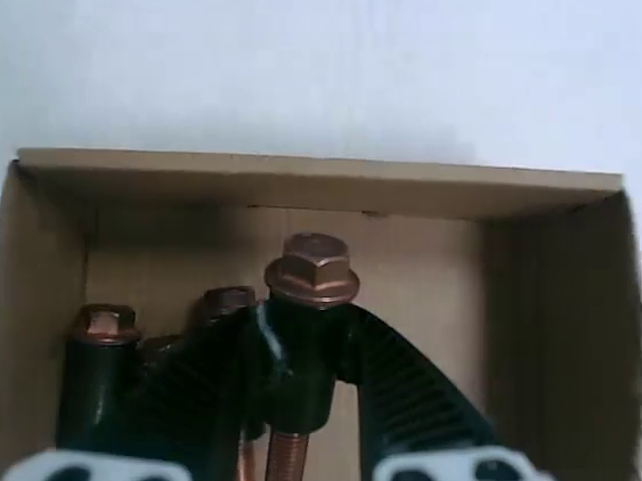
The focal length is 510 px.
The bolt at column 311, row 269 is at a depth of 11.6 cm.
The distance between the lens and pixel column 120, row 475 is 7.3 cm.
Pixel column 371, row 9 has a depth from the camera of 19.7 cm.
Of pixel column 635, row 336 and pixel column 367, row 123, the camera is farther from pixel column 367, row 123.
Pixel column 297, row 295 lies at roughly 11.7 cm from the camera.
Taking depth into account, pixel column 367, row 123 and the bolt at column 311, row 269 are 9.1 cm apart.
